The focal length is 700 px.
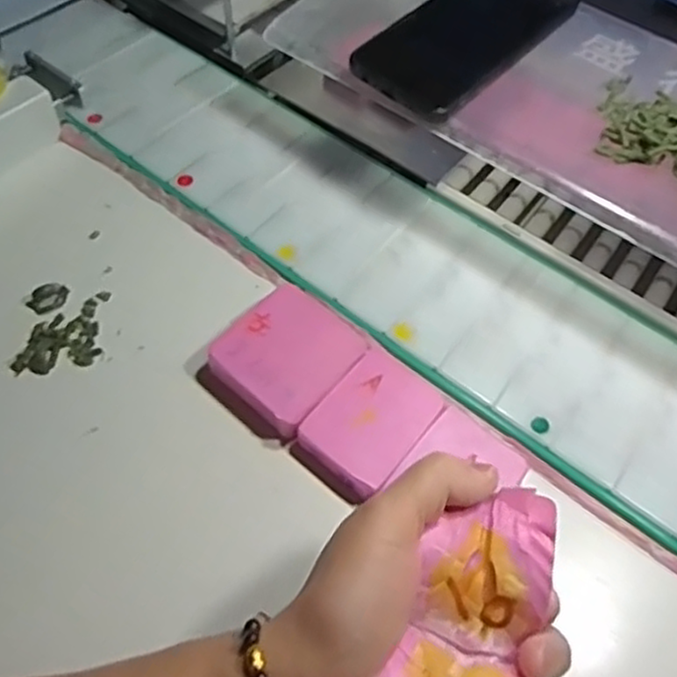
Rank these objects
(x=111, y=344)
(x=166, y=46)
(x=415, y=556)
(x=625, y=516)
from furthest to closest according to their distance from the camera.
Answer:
(x=166, y=46), (x=111, y=344), (x=625, y=516), (x=415, y=556)

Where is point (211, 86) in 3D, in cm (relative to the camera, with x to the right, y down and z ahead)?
(-10.1, -20.2, 54.0)

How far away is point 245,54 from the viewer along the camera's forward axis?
57.3 centimetres

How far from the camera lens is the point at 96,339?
428 mm

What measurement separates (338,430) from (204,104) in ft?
0.933

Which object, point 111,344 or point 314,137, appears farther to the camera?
point 314,137

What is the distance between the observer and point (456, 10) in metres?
0.436

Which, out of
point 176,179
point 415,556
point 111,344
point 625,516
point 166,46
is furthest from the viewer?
point 166,46

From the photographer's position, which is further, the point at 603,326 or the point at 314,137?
the point at 314,137

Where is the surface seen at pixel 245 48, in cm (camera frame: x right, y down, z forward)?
(-8.0, -24.8, 57.2)

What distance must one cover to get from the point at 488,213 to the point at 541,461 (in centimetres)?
18.4

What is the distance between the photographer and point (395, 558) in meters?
0.277

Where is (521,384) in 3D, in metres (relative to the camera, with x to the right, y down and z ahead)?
(0.109, 0.025, 0.418)

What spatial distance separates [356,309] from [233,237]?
101 mm

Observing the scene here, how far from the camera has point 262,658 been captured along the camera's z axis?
0.265m

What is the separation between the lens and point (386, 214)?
47.6 centimetres

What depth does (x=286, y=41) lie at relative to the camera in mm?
447

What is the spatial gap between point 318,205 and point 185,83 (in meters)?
0.166

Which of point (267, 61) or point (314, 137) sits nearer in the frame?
point (314, 137)

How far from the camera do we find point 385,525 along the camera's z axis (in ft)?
0.918

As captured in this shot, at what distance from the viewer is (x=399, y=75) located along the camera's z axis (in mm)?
410

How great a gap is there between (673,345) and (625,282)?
0.058 m

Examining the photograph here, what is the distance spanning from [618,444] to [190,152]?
1.118 feet
